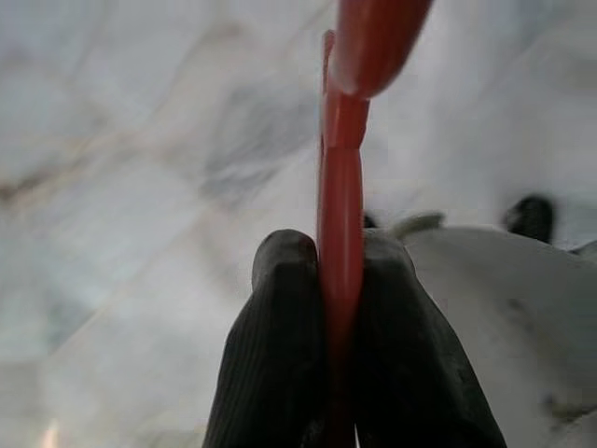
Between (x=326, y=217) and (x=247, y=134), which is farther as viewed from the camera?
(x=247, y=134)

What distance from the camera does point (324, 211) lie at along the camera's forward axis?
0.226 feet

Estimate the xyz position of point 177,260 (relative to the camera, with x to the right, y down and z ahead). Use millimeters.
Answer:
(-198, 69, 618)

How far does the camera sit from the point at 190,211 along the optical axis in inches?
24.00

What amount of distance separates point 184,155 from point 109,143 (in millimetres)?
122

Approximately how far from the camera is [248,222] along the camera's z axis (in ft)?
2.009

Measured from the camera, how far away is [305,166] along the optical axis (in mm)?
603

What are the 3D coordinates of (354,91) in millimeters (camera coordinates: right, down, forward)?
(10, -24, 71)

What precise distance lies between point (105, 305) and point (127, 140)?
288mm

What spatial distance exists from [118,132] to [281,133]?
0.258m

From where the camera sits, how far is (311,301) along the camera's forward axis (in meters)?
0.062

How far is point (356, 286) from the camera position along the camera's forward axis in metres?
0.066

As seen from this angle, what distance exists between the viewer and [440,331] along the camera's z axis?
0.198 ft

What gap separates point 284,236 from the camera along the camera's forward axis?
8.2cm

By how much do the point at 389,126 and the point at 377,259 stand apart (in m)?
0.561

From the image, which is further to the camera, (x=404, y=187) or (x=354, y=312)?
(x=404, y=187)
